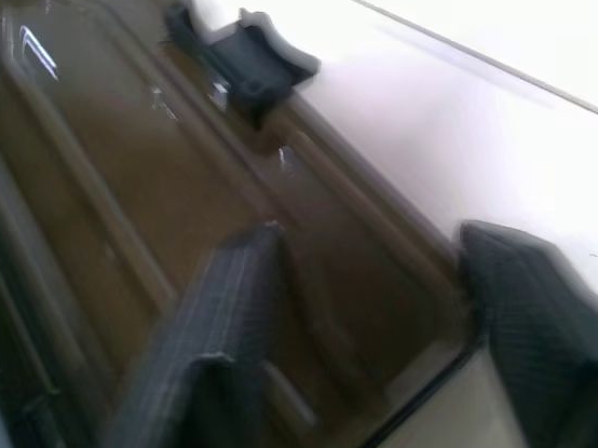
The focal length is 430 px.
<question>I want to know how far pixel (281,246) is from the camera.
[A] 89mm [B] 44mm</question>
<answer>[A] 89mm</answer>
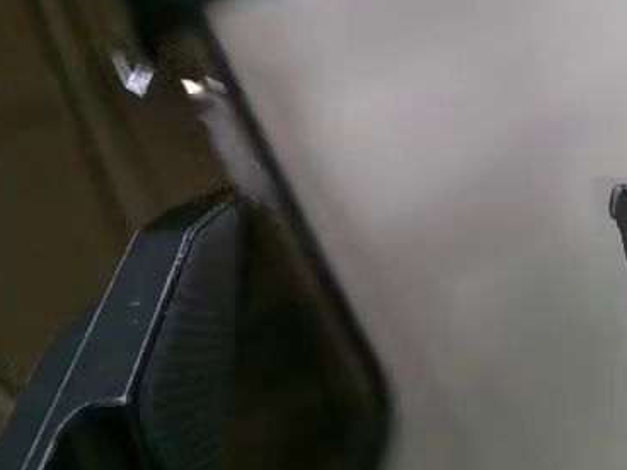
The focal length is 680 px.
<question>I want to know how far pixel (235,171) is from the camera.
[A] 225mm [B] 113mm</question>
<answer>[B] 113mm</answer>
